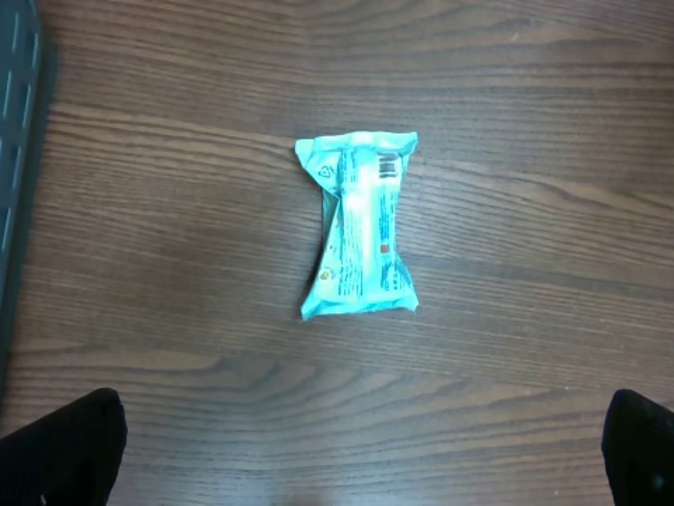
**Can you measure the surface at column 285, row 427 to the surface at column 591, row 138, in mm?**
roughly 323 mm

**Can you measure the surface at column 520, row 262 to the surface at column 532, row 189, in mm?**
roughly 57 mm

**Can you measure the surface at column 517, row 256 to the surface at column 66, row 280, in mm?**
roughly 327 mm

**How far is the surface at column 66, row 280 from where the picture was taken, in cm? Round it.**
roughly 32 cm

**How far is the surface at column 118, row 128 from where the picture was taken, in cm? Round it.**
roughly 32 cm

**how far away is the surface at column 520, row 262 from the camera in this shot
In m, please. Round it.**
roughly 0.35 m

